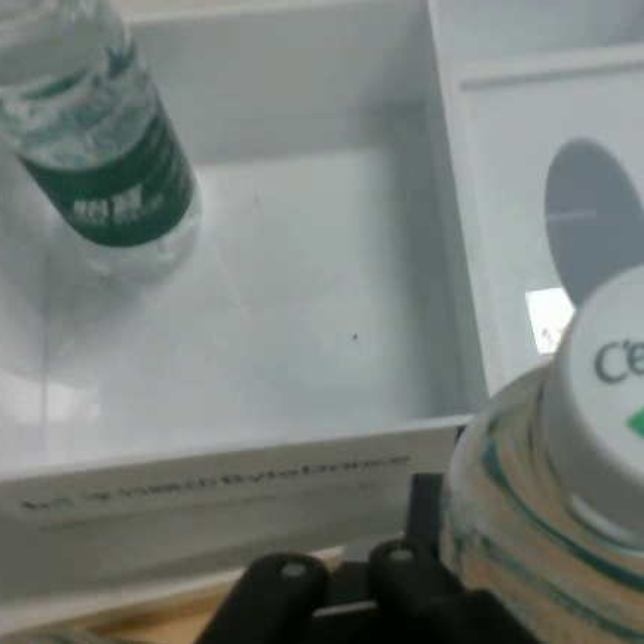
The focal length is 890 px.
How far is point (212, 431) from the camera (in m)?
0.395
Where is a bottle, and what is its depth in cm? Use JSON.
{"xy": [58, 74], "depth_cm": 29.9}
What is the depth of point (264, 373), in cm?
40.5
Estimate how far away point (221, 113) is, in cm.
44.1
